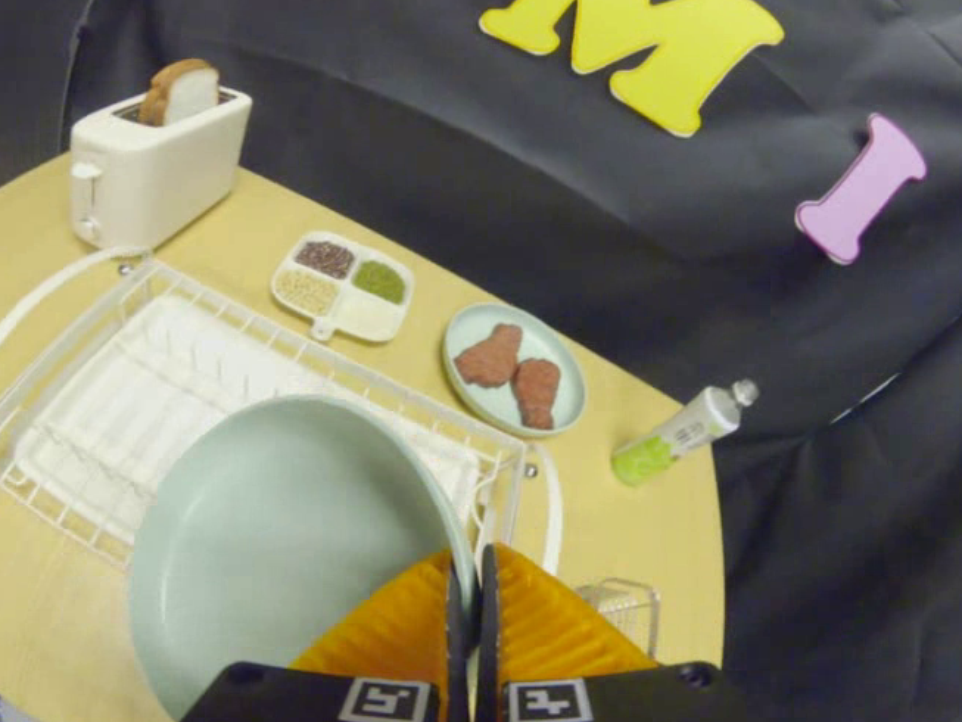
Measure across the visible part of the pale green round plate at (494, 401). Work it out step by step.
True span ≈ 21.9 cm
Opposite edges: (446, 330), (583, 412)
Span in the image = √((583 − 446)² + (412 − 330)²) = 160 px
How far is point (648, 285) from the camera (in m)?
0.75
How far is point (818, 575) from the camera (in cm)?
68.3
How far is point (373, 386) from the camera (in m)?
0.50
